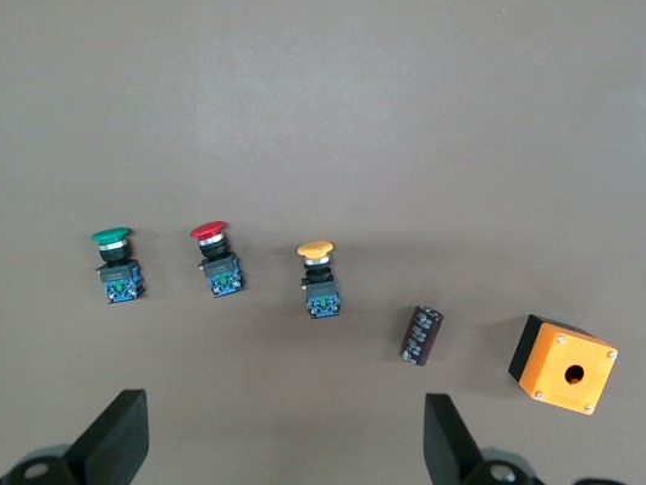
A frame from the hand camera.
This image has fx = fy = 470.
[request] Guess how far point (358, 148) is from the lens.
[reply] Roughly 517 millimetres from the viewpoint.
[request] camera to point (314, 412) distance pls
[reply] Looks like 570 millimetres.
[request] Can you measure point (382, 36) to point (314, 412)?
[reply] Roughly 436 millimetres in a straight line.
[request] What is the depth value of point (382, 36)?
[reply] Point (382, 36) sits about 498 millimetres away.
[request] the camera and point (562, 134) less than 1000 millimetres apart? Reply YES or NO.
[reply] YES
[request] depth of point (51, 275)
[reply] It's 537 millimetres away.
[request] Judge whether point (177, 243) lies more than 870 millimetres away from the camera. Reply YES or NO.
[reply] NO
